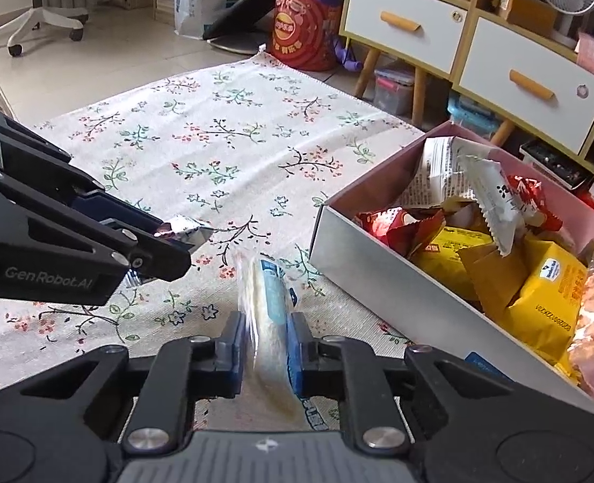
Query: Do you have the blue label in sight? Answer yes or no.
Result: yes
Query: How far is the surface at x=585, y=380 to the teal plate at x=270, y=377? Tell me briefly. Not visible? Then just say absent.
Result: absent
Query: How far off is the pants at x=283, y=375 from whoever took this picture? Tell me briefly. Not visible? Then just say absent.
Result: absent
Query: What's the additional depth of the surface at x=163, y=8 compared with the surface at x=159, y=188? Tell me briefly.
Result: Around 129.3 cm deeper.
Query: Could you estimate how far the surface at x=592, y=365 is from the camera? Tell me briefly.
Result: The surface at x=592, y=365 sits about 14.2 cm away.
